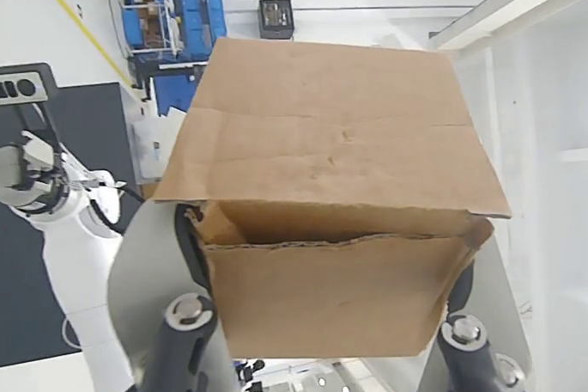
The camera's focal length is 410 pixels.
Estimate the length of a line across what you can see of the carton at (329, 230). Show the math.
True size ≈ 10.7 cm
Opposite edges: (328, 358), (332, 45)
Apparent size = √((332 - 328)² + (358 - 45)²) = 313 px
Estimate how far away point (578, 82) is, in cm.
572.3
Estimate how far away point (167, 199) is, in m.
0.10
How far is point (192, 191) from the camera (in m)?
0.10
